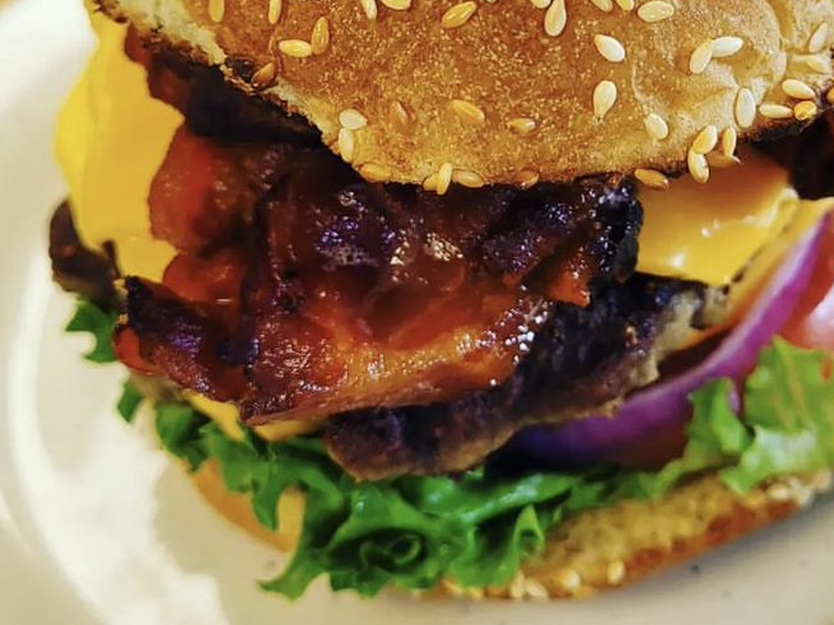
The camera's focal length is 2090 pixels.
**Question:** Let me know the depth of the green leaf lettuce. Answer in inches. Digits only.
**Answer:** 10.6

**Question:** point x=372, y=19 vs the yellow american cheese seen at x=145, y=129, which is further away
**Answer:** yellow american cheese seen at x=145, y=129

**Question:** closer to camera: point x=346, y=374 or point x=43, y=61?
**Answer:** point x=346, y=374

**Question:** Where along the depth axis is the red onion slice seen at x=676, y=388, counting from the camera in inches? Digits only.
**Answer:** 10.8

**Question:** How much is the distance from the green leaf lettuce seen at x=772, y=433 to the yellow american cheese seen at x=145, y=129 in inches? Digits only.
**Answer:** 3.6

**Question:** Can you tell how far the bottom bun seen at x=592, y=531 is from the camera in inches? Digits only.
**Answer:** 10.8

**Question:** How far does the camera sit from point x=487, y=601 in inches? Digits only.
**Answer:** 10.8

